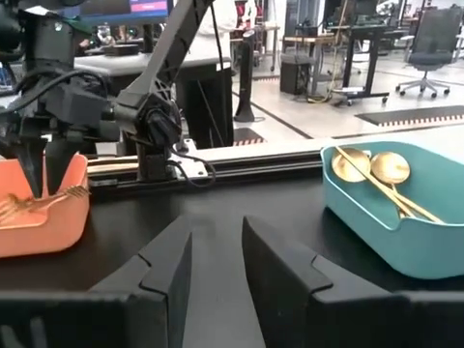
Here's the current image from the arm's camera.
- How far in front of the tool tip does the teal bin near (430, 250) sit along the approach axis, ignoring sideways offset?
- 6.4 inches
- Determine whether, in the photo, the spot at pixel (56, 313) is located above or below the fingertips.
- below
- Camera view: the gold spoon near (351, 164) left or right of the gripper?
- right
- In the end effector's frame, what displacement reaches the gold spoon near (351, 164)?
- 8.2 inches to the right, 3.1 inches down, 11.9 inches forward
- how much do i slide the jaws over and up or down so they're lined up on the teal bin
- 8.8 inches to the right, 4.7 inches down
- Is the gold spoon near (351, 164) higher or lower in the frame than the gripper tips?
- higher
